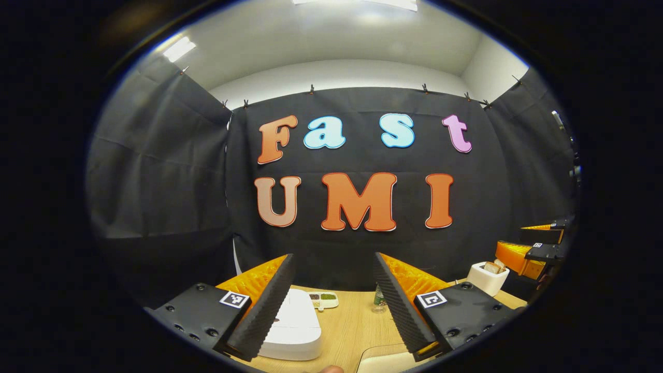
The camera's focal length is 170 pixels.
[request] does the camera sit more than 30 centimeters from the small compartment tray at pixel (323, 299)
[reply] Yes.
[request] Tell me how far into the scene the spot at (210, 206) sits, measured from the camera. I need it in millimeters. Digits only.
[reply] 812
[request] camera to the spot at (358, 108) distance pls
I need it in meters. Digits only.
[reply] 0.838
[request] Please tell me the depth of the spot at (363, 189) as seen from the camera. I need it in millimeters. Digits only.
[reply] 764
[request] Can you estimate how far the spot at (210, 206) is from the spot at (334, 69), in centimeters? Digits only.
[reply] 147.9
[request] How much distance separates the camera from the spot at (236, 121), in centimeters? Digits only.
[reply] 110.9
